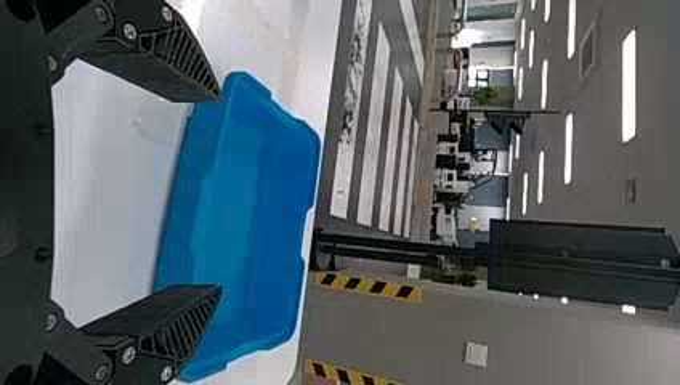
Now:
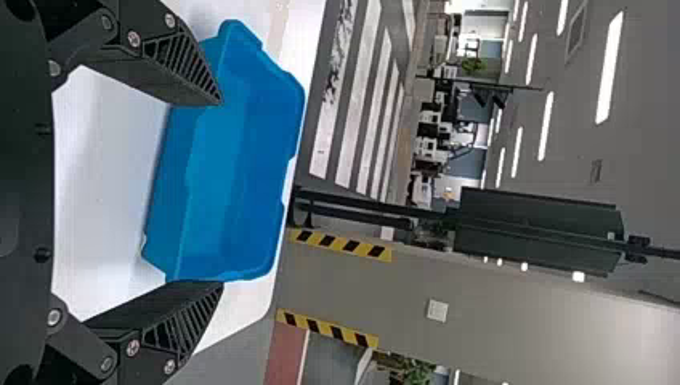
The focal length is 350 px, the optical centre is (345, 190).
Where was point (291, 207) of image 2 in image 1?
[313, 253]
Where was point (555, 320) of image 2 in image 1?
[612, 360]
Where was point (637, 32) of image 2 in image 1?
[653, 48]
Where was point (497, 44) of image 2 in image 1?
[508, 72]
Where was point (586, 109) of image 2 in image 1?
[610, 128]
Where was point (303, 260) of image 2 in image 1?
[330, 306]
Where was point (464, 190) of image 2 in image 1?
[492, 222]
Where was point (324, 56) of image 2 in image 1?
[338, 99]
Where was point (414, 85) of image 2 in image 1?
[428, 119]
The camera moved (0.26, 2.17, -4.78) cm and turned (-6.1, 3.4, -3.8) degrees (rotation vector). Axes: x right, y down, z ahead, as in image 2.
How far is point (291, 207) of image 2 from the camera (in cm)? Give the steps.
Match in image 1: (313, 253)
Lens distortion: small
Corrected for the turn = (313, 253) rotated by (6.1, -3.4, 3.8) degrees = (290, 213)
Shift in y = 213 - 207 = 6 px, too small to triangulate
Estimated depth ~ 263.3 cm
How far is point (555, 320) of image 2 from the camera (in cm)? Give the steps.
Match in image 1: (612, 360)
Lens distortion: small
Corrected for the turn = (612, 360) rotated by (6.1, -3.4, 3.8) degrees = (560, 325)
Shift in x = 560 - 555 = 5 px, too small to triangulate
Estimated depth ~ 219.0 cm
